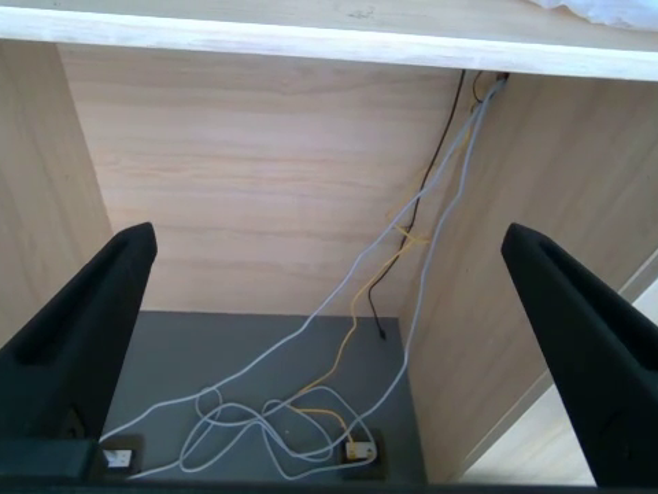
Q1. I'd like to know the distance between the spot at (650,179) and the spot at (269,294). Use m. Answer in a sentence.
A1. The spot at (650,179) and the spot at (269,294) sit about 0.885 metres from each other.

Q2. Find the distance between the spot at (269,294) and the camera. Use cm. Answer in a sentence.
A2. In this image, the depth of the spot at (269,294) is roughly 121.6 centimetres.

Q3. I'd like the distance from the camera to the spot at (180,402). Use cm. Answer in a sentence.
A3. From where the picture was taken, the spot at (180,402) is about 108.3 centimetres away.

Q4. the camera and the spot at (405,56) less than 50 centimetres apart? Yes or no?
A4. Yes.

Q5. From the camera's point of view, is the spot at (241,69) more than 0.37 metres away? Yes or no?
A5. Yes.

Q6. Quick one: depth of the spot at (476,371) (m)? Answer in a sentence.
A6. Looking through the camera, the spot at (476,371) is about 0.841 metres away.

